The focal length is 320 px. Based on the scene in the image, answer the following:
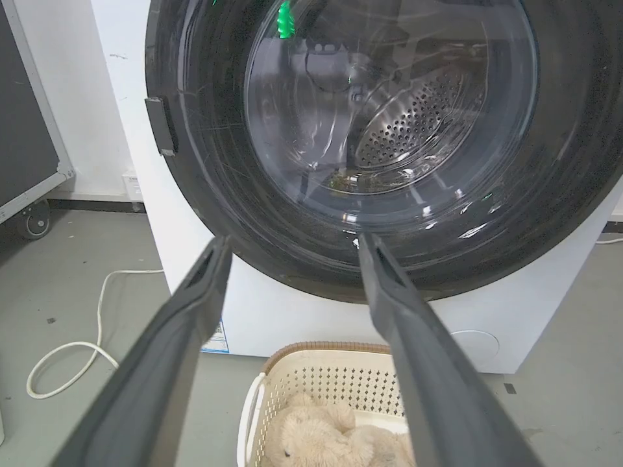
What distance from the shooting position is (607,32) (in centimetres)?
25.9

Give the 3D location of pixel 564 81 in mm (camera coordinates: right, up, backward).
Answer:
(244, 146, -296)

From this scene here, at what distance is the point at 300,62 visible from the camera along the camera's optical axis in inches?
13.81

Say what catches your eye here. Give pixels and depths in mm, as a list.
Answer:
- washing machine door [404,137]: 395 mm
- small dark block [161,127]: 324 mm
- white cabinet [540,312]: 485 mm

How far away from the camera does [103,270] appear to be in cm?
86.9

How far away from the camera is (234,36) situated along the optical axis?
1.025ft

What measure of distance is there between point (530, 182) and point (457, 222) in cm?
8.7

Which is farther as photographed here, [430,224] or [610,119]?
[430,224]

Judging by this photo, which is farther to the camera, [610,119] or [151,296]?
[151,296]

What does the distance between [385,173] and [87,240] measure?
999 mm

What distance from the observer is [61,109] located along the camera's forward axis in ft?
3.054

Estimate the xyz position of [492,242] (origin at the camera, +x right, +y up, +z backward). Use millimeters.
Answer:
(214, -11, -377)

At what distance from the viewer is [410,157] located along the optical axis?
407 millimetres

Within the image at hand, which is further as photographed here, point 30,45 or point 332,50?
point 30,45

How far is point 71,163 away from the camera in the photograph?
103.6 cm

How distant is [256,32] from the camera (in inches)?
12.63

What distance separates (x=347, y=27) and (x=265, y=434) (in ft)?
1.674

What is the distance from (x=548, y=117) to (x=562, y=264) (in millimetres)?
222
